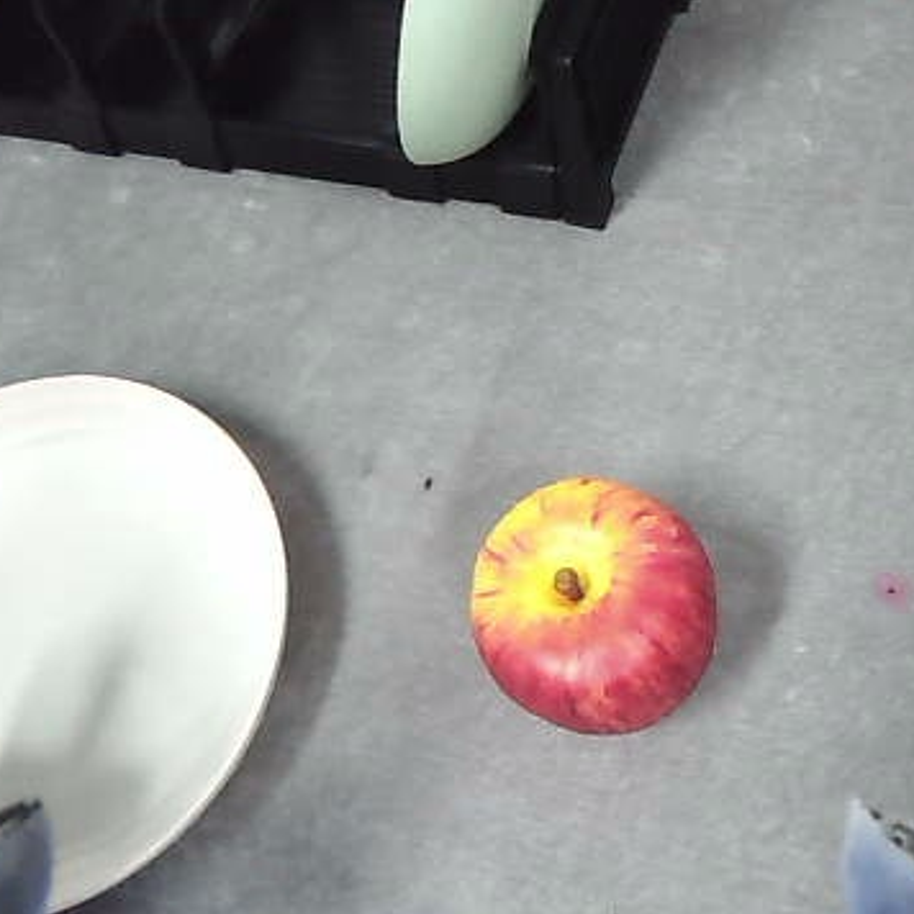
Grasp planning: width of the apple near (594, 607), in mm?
About 68 mm across.

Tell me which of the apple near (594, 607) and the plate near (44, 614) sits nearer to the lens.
the apple

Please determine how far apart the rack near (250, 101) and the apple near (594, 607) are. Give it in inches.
About 11.4 in.

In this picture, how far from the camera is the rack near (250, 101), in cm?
About 47.3 cm from the camera.

